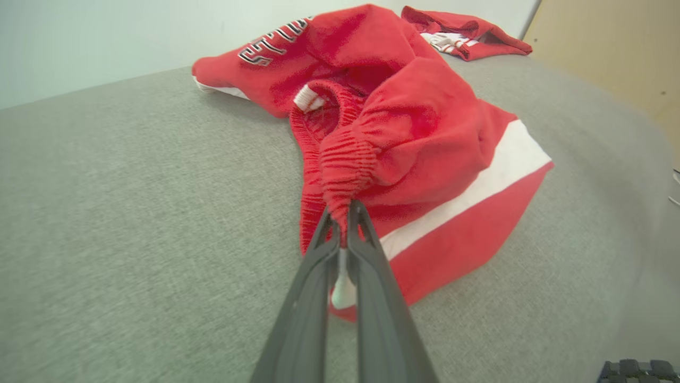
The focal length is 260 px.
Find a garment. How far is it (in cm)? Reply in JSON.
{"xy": [414, 149], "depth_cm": 10.8}
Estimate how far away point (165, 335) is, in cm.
11.2
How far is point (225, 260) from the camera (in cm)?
13.7
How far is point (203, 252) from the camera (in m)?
0.138
